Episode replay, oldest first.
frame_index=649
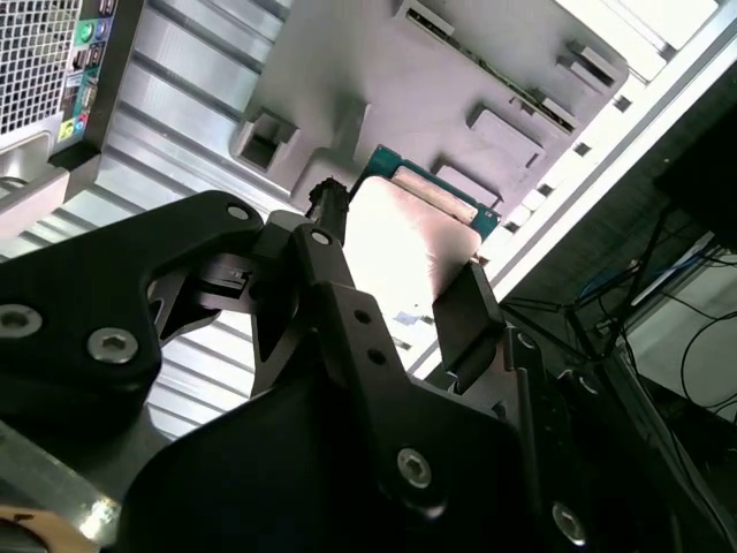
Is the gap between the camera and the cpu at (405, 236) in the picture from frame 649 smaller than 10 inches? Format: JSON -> {"result": true}
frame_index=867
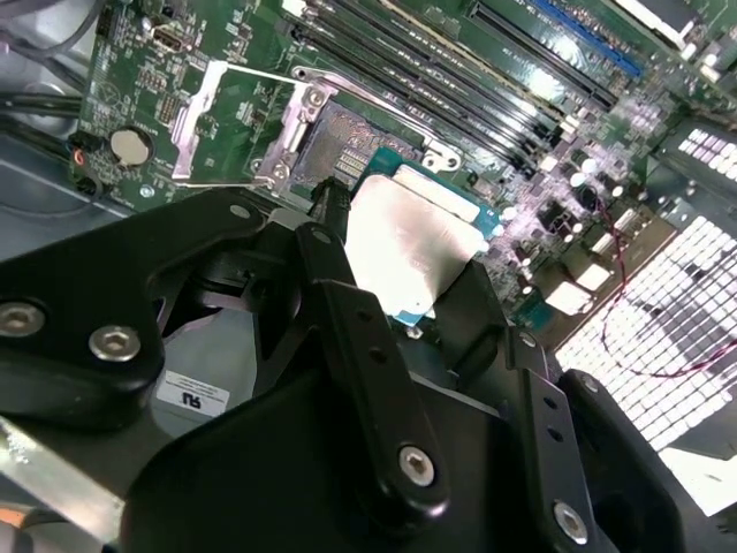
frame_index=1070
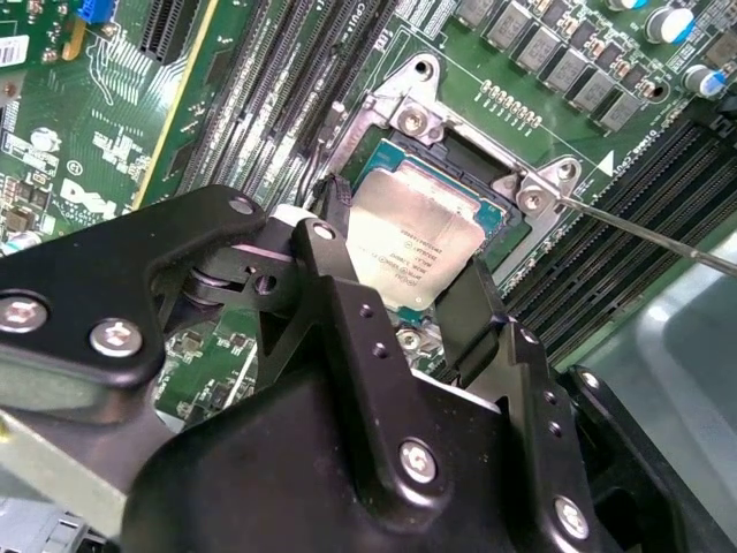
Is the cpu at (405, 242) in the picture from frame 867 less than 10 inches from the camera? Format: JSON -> {"result": true}
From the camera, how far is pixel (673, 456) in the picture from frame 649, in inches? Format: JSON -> {"result_in": 41.6}
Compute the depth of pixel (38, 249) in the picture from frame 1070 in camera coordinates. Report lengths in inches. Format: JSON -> {"result_in": 2.7}
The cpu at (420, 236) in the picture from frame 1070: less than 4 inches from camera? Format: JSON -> {"result": false}
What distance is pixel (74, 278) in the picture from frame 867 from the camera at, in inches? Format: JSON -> {"result_in": 2.7}
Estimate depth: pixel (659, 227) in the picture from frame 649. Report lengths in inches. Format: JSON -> {"result_in": 48.4}
